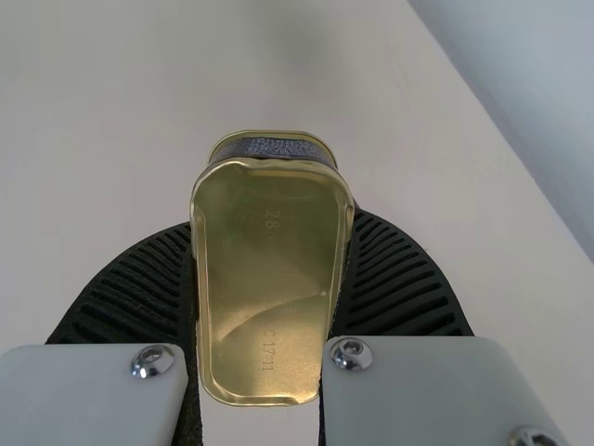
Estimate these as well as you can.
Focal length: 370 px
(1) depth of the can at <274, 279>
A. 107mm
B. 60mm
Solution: A.
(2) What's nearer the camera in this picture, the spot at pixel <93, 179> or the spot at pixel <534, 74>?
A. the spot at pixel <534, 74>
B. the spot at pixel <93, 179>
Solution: B.
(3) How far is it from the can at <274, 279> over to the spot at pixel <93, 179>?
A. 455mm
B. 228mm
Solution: B.
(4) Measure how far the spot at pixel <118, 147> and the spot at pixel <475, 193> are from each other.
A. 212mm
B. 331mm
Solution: B.
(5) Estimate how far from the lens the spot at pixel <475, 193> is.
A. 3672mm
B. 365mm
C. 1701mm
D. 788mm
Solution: B.
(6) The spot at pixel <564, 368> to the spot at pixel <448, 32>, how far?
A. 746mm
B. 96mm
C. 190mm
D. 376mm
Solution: D.
